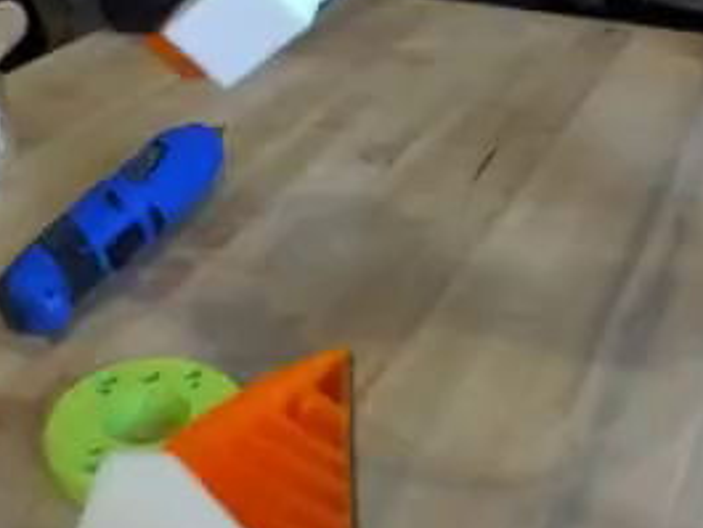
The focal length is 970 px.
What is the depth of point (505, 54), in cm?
83.9
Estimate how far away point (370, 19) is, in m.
0.912
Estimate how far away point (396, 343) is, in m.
0.493
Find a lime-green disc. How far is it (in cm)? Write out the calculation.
Position in the image: (123, 409)
Edge pixels: (49, 463), (194, 361)
Span in pixels = sqrt((194 - 49)**2 + (463 - 361)**2) = 177 px
True span ~ 8.2 cm
Distance from the camera = focal length * true span / span in pixels = 970 * 8.2 / 177 = 44.9 cm
